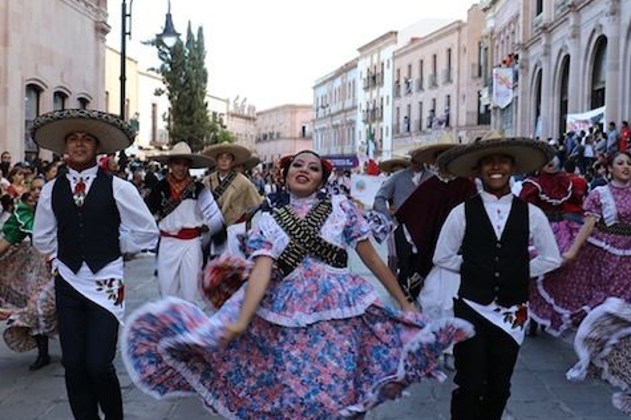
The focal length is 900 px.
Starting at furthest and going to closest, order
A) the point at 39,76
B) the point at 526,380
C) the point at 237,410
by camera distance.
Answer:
the point at 39,76
the point at 526,380
the point at 237,410

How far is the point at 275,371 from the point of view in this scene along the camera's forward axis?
4332 mm

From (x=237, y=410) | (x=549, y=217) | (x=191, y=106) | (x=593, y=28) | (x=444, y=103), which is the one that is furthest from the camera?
(x=444, y=103)

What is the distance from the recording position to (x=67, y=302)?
535cm

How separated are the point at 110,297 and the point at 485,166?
7.65 ft

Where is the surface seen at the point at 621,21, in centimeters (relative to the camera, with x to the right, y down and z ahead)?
(889, -545, 2679)

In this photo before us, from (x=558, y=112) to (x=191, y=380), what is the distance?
3259cm

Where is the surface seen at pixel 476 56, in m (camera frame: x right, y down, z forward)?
(11.38, -10.84, 64.92)

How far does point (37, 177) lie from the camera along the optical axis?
579 inches

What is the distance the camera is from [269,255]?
444 centimetres

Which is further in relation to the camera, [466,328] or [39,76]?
[39,76]

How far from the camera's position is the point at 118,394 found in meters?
5.53

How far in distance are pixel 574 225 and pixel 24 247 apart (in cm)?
548

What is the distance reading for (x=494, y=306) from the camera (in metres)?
4.94

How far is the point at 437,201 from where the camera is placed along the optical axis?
7269 mm

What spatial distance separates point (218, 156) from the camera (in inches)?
358

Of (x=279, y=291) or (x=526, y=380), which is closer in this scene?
(x=279, y=291)

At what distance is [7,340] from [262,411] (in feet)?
14.8

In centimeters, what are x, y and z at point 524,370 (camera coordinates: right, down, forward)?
(185, 142, 798)

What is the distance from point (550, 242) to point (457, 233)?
22.3 inches

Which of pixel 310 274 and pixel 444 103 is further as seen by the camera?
pixel 444 103

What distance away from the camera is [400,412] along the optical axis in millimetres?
6472

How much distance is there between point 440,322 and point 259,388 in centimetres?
94
